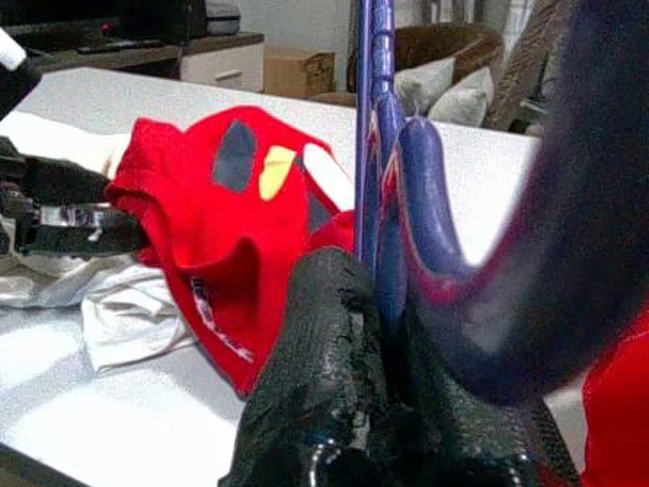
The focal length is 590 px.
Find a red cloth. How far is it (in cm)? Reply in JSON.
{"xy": [226, 247], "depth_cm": 31.6}
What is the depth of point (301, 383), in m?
0.063
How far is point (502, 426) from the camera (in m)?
0.065
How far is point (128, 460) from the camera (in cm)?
26.5
